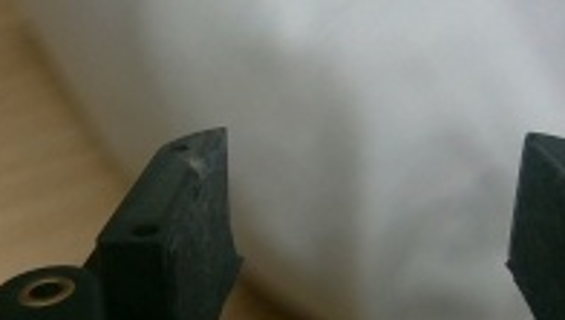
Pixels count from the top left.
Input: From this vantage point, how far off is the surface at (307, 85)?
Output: approximately 13.6 cm
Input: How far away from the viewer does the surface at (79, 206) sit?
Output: approximately 19.1 cm
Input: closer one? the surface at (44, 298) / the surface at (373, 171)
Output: the surface at (44, 298)
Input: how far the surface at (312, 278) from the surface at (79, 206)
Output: approximately 8.4 cm
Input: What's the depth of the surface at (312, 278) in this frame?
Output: approximately 14.2 cm
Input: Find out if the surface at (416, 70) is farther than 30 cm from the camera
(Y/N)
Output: N
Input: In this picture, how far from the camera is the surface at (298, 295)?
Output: approximately 14.6 cm
